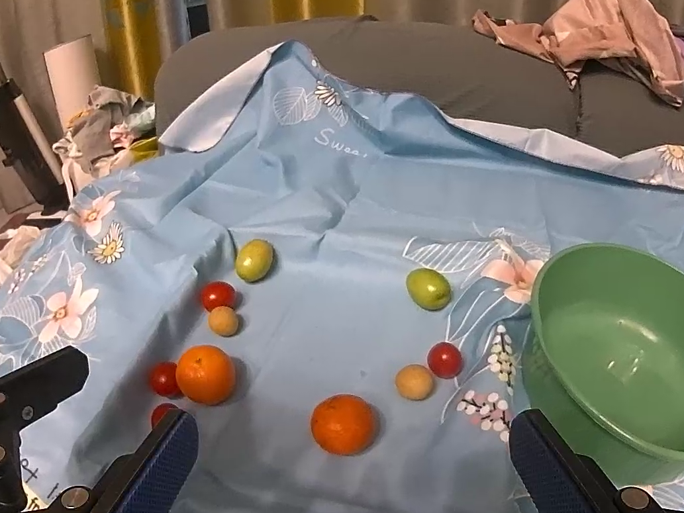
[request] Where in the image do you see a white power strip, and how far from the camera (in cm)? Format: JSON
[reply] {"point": null, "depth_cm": null}
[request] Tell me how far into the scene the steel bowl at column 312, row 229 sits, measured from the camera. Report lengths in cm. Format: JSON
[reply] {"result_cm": null}
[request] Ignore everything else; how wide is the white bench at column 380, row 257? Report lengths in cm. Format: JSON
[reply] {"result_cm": null}
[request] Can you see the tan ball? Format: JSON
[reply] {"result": true}
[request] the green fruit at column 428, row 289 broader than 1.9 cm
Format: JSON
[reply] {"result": true}
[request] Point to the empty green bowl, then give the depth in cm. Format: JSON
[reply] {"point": [645, 355], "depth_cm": 30.3}
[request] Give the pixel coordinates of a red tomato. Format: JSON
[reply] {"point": [444, 360]}
